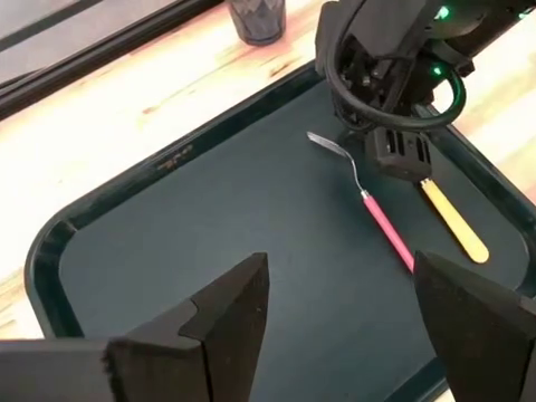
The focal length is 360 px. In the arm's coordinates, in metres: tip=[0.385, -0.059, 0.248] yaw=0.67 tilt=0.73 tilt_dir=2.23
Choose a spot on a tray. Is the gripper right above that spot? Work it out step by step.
Tray: at (242, 191)
Spot straight below the gripper: (316, 325)
Error right in the picture ≈ -0.080 m
Error up in the picture ≈ 0.142 m
Picture right, in the arm's axes = (cos(yaw), sin(yaw)) = (cos(0.67), sin(0.67)) = (0.784, 0.621)
Picture up, in the arm's axes = (-sin(yaw), cos(yaw)) = (-0.621, 0.784)
Move = error right * picture right + error up * picture up = -0.080 * (0.784, 0.621) + 0.142 * (-0.621, 0.784) = (-0.151, 0.062) m
Target = tip + move = (0.385, -0.059) + (-0.151, 0.062) = (0.234, 0.003) m
Distance to move = sqrt((-0.151)^2 + 0.062^2) = 0.163 m
Lined up (within 0.02 m)? 0.163 >= 0.02, so no
